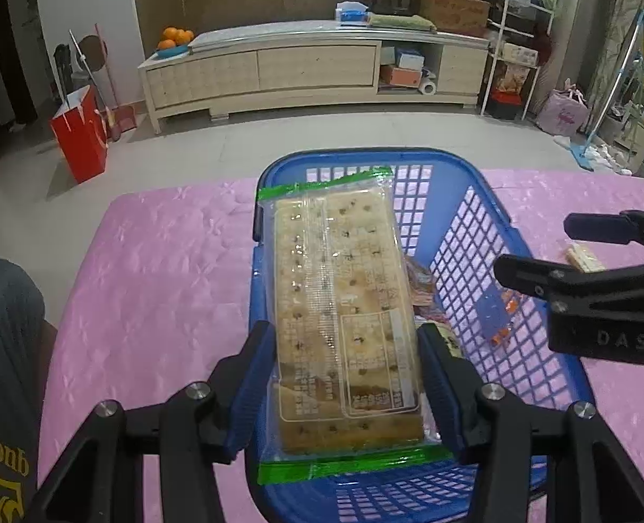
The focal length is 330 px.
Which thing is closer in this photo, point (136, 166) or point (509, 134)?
point (136, 166)

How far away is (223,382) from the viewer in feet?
0.267

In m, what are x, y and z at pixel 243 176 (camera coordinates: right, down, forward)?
(-0.292, -0.313, 1.155)

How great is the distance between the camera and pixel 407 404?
10.2 centimetres

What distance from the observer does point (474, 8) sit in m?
1.097

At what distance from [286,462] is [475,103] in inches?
73.75

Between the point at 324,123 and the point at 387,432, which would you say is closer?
the point at 387,432

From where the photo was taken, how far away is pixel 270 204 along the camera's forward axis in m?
0.149

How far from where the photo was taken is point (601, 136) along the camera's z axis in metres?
1.443

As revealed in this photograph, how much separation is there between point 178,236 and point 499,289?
0.351 meters

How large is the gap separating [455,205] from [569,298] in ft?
0.597

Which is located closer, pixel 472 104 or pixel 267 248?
pixel 267 248

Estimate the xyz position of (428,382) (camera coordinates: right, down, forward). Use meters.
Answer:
(0.033, 0.039, 0.095)

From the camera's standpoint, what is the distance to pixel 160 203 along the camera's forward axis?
1.364ft

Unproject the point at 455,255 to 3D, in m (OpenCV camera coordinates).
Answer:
(0.119, -0.004, 0.273)

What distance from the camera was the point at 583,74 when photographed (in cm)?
121.0

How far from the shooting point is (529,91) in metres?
1.350

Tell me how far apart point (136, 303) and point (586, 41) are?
87.52 inches

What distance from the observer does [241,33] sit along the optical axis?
1.182 meters

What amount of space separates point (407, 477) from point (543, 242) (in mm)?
334

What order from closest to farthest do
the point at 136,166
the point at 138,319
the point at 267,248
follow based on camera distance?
1. the point at 267,248
2. the point at 138,319
3. the point at 136,166

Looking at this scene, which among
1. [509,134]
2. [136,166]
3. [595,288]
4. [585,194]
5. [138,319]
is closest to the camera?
[595,288]

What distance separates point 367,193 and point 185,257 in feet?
0.903
